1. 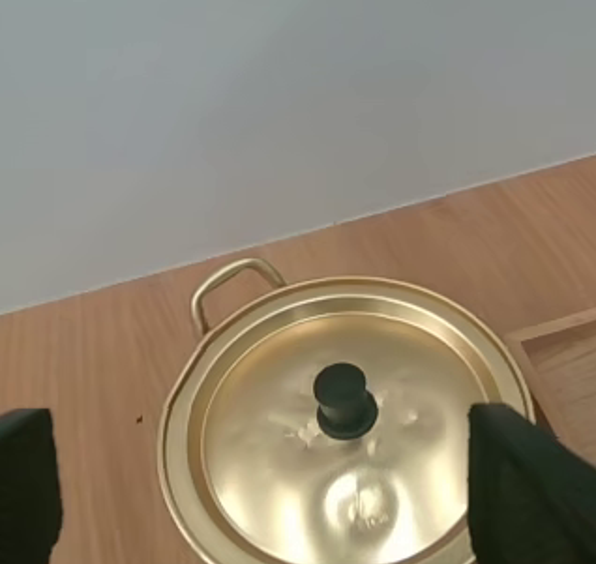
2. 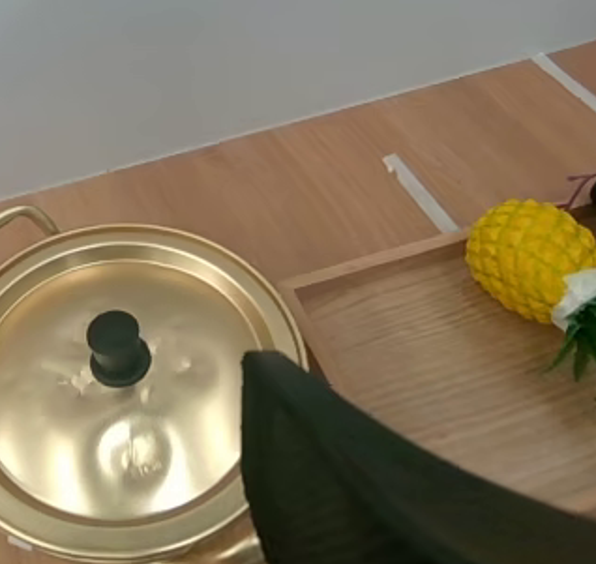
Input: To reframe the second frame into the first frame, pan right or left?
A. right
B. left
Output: B.
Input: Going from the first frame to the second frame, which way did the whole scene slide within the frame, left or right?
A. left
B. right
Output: A.
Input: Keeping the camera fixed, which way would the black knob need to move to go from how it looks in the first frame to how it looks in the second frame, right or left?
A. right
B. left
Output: B.
